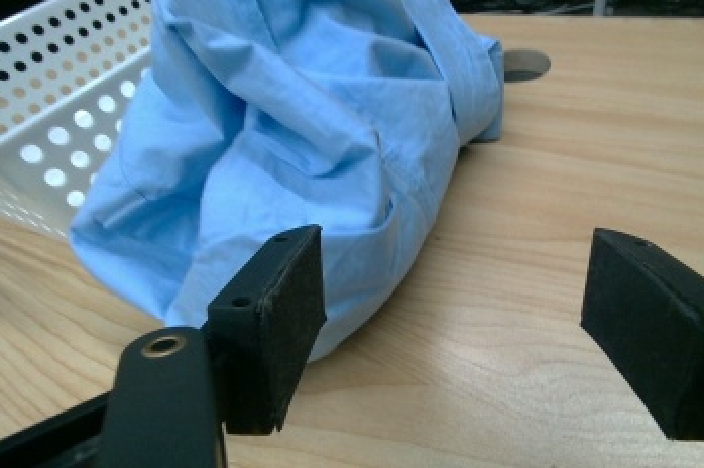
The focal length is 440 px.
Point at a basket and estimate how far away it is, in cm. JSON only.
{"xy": [69, 49], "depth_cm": 38.2}
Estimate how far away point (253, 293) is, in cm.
7.0
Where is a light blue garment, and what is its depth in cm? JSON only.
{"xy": [319, 91], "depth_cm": 14.3}
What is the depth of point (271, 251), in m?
0.086
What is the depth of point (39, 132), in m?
0.213
